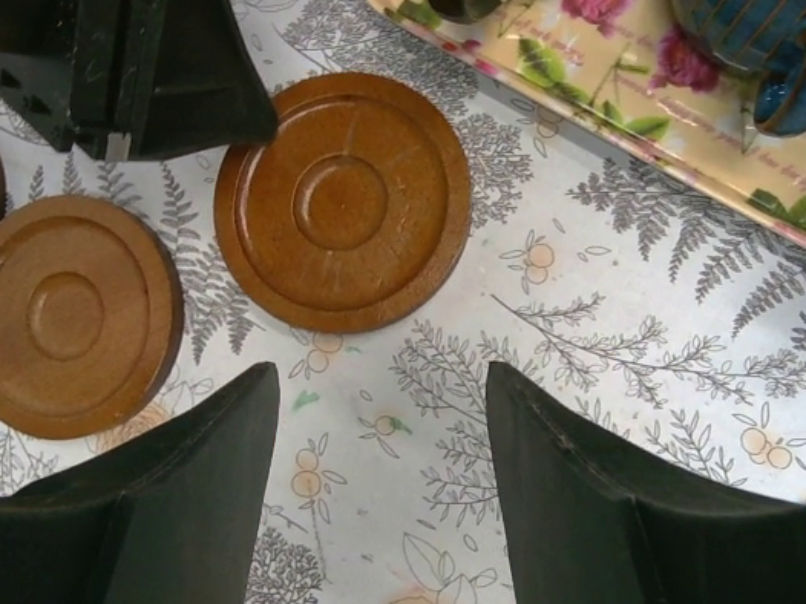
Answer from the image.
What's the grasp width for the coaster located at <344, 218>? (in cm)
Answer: 10.7 centimetres
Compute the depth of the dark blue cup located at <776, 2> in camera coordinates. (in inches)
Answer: 7.0 inches
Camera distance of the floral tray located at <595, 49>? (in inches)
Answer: 9.5 inches
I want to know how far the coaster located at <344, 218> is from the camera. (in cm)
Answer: 25.0 centimetres
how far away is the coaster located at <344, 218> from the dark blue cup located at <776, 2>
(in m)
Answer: 0.162 metres
